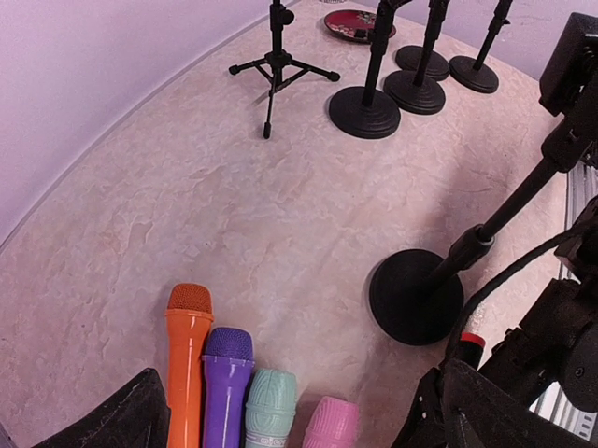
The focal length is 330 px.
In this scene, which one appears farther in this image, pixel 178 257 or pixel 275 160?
pixel 275 160

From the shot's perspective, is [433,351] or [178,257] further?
[178,257]

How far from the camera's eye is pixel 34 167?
389 millimetres

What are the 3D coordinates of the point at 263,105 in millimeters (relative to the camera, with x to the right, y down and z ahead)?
(-57, -190, 499)

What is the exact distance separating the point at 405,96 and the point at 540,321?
0.418 meters

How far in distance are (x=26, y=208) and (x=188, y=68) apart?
1.276ft

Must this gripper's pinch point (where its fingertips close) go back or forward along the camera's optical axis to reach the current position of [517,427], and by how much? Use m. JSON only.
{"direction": "back", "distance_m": 0.041}

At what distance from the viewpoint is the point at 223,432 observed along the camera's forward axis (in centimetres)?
24.5

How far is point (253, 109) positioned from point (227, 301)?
0.301m

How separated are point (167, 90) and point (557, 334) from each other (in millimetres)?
626

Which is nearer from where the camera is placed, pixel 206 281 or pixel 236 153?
pixel 206 281

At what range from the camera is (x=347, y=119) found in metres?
0.466

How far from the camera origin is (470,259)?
23.0 cm

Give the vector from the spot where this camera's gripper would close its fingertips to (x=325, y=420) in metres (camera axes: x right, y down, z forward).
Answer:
(0.021, 0.118, 0.155)

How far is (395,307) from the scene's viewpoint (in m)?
0.330

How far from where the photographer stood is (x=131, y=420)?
0.072 meters

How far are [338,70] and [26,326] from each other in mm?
639

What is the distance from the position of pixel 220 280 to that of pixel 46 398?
268mm

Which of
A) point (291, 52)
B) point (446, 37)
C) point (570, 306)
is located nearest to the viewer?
point (570, 306)

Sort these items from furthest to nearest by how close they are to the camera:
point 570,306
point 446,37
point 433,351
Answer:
point 446,37
point 433,351
point 570,306

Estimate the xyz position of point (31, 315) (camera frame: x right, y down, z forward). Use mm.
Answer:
(-348, 117, 317)

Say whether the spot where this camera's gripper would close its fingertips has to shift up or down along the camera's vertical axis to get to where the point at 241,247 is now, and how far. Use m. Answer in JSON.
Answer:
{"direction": "up", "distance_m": 0.024}

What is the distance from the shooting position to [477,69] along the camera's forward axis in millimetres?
558

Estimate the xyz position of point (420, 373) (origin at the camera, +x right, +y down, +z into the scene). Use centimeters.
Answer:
(12.5, 15.5, 30.5)

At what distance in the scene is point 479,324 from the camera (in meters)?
0.330

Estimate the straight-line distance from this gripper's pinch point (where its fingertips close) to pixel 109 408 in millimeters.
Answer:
58

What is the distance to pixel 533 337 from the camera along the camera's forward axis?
188 mm
